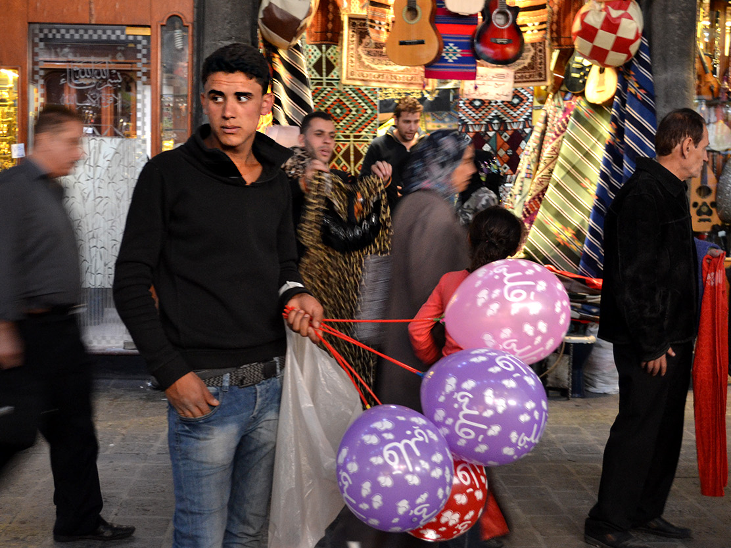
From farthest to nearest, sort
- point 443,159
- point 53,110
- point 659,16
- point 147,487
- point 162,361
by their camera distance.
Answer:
point 659,16 → point 147,487 → point 53,110 → point 443,159 → point 162,361

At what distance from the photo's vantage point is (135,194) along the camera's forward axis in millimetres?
2136

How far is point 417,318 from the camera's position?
2976 mm

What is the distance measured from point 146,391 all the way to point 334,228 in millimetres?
3340

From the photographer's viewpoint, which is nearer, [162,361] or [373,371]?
[162,361]

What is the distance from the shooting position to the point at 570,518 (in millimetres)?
4025

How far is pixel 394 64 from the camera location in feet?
20.8

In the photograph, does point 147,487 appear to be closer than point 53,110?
No

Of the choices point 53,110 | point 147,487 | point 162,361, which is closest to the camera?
point 162,361

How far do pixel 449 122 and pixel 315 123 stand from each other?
4055 millimetres

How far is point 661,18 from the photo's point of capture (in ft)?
20.0

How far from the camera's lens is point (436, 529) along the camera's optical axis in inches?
99.8

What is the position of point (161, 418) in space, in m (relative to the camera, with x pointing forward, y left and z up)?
(5.67, 1.42, -1.01)

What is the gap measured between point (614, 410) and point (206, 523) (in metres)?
4.56

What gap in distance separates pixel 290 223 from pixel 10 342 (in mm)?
1419

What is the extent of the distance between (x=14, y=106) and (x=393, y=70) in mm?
3188

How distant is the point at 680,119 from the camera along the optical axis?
354 centimetres

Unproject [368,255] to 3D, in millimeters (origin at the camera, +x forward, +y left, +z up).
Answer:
(3619, -13, 83)

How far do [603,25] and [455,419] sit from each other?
433 cm

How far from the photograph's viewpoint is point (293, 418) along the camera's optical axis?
238 centimetres

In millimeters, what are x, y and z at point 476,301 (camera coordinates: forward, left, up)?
(2585, -355, -87)

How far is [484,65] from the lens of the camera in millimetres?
6374

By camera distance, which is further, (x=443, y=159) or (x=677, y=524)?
(x=677, y=524)
